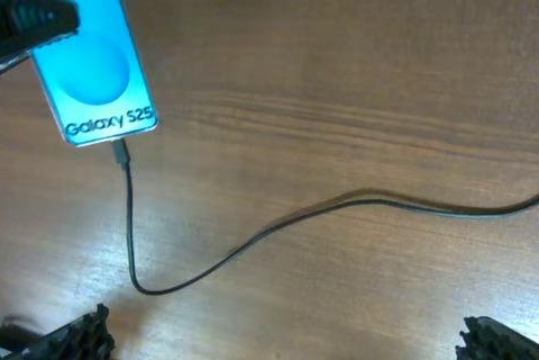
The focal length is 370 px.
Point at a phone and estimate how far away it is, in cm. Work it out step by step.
Position in the image: (90, 69)
Opposite edges: (44, 86), (137, 57)
Apparent span = √((137 - 44)² + (86 - 57)²) = 97 px
True span ≈ 6.9 cm
Distance from the camera = focal length · true span / apparent span = 370 · 6.9 / 97 = 26.3 cm
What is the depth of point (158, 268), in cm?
42.9
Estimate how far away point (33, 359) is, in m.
0.068
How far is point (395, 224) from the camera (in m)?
0.340
